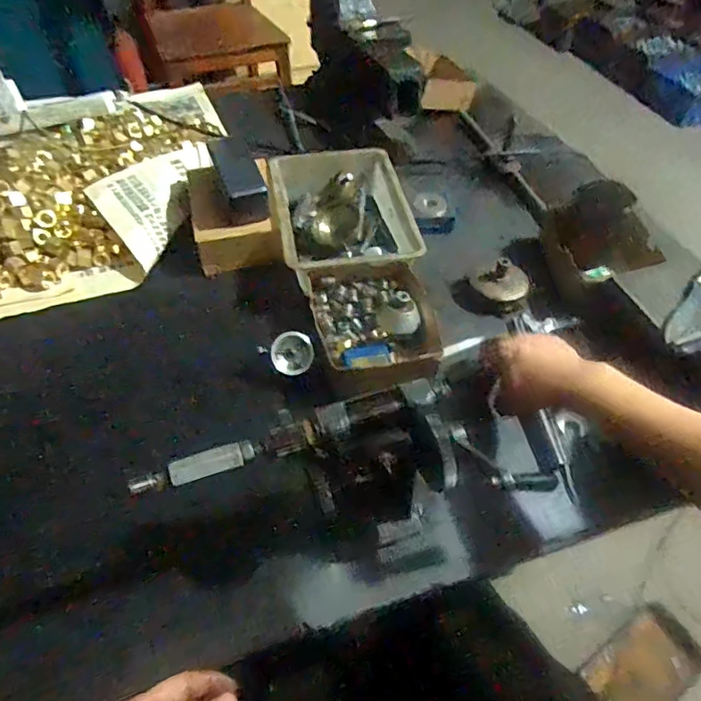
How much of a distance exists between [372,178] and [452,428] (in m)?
0.479

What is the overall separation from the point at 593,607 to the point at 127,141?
1.225 m

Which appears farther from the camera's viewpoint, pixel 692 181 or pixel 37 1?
pixel 37 1

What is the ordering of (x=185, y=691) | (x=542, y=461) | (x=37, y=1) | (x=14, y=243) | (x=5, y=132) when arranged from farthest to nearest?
(x=37, y=1), (x=5, y=132), (x=14, y=243), (x=542, y=461), (x=185, y=691)

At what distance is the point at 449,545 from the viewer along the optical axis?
1.600ft

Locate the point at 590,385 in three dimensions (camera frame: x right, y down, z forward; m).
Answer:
(0.202, 0.030, 0.440)

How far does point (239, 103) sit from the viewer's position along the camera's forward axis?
3.290 feet

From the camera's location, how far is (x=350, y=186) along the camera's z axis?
75.6 cm

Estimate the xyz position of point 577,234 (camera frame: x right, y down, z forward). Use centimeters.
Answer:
(31.7, -16.3, 73.3)

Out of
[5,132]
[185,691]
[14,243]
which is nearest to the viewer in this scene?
[185,691]

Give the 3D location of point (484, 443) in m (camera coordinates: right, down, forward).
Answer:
(0.142, 0.098, 0.553)

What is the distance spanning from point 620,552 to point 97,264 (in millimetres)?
1075

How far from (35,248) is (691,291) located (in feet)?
2.587

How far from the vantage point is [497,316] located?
673mm

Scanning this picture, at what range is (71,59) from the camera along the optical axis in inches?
66.64

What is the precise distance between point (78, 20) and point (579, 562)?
2.092 metres

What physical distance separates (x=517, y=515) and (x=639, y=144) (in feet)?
4.974

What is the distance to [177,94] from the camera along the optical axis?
1.040 meters

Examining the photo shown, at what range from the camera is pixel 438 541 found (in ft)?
1.604

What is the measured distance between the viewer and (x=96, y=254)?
2.334 feet

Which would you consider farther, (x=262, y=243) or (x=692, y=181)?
(x=692, y=181)

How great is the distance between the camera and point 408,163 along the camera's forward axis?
92.2cm

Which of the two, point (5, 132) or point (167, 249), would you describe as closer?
point (167, 249)
